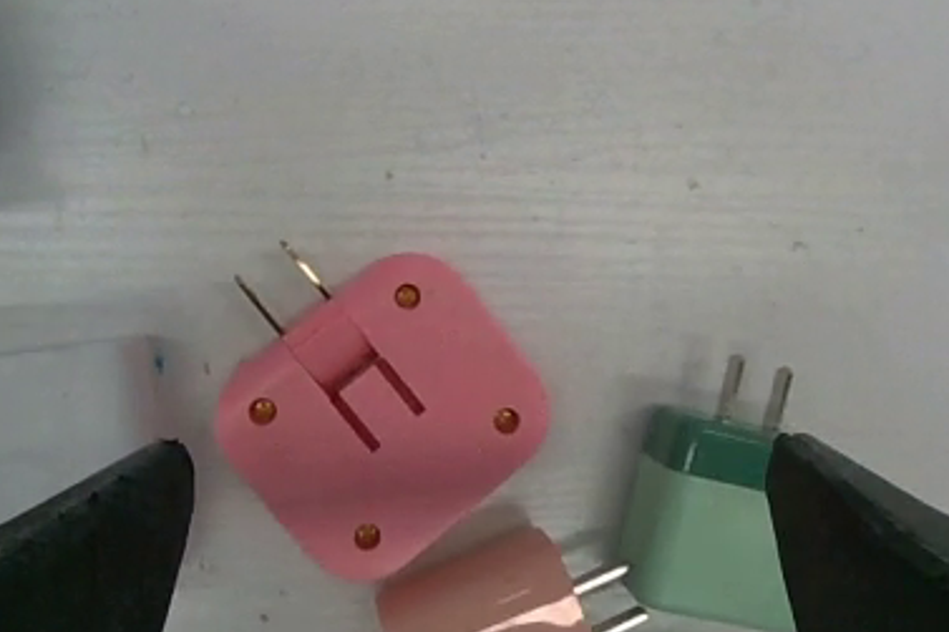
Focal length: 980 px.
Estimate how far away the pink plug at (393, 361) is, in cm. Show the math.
Real size ≈ 6.3 cm
Edges: (250, 482), (474, 294)
Size in pixels = √((474 − 250)² + (482 − 294)²) = 292 px
Depth = focal length × real size ÷ size in pixels = 980 × 6.3 ÷ 292 = 21.1 cm
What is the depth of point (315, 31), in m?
0.23
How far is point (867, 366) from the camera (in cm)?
25.8
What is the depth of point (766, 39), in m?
0.25
